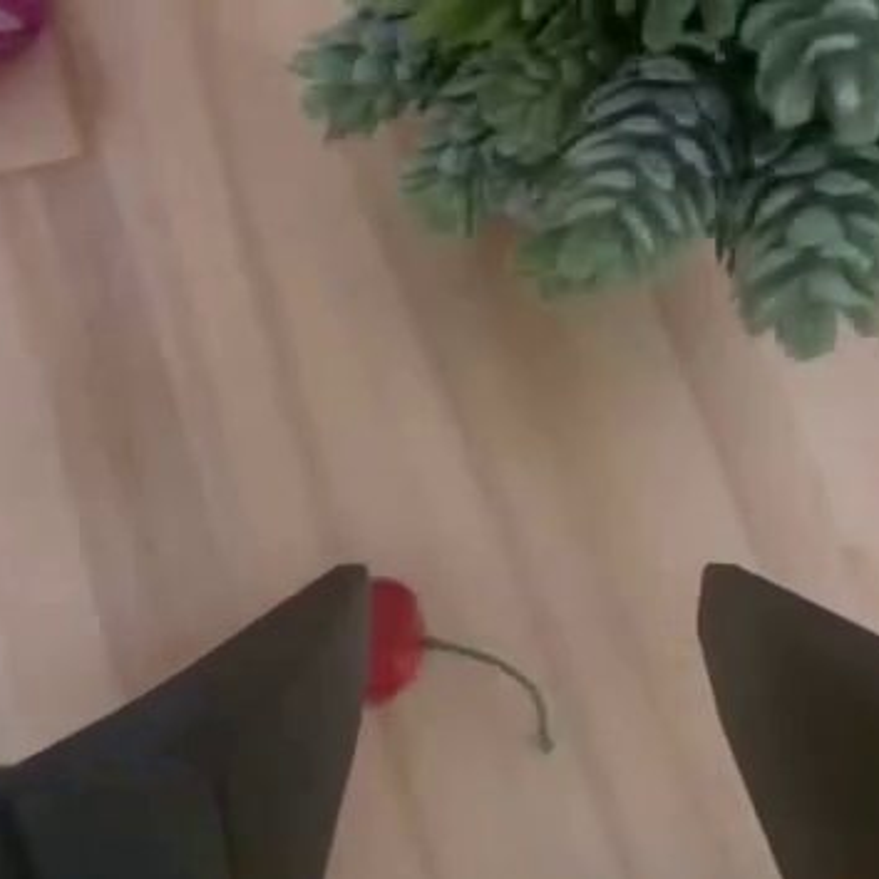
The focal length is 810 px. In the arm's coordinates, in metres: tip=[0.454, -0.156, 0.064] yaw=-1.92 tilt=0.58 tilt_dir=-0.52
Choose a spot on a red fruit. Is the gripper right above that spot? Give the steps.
Red fruit: pixel (396, 612)
Spot straight below the gripper: (481, 600)
Gap right in the image ≈ -0.019 m
Gap up in the image ≈ -0.003 m
Image right, in the arm's axes = (cos(yaw), sin(yaw)) = (cos(-1.92), sin(-1.92)) = (-0.342, -0.940)
Image up, in the arm's axes = (-sin(yaw), cos(yaw)) = (0.940, -0.342)
Move = gap right × image right + gap up × image up = -0.019 × (-0.342, -0.940) + (-0.003) × (0.940, -0.342) = (0.004, 0.019) m
Target = tip + move = (0.454, -0.156) + (0.004, 0.019) = (0.458, -0.137) m
Distance to move = √(0.004² + 0.019²) = 0.019 m
Lined up (within 0.02 m)? 0.019 < 0.02, so yes
